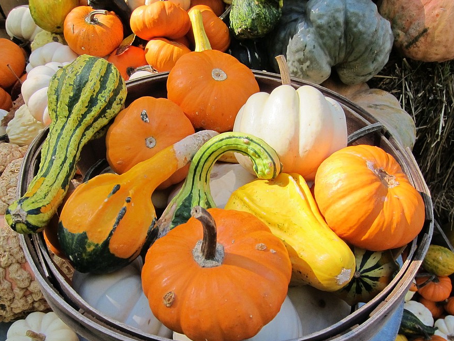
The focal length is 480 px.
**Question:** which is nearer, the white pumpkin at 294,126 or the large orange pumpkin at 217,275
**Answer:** The large orange pumpkin.

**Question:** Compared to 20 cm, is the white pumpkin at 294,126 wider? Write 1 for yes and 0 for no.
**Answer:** 0

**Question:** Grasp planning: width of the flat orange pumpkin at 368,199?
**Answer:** 10.8 cm.

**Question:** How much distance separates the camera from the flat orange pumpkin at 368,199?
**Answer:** 42.6 cm.

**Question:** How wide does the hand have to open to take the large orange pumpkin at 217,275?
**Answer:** 11.7 cm.

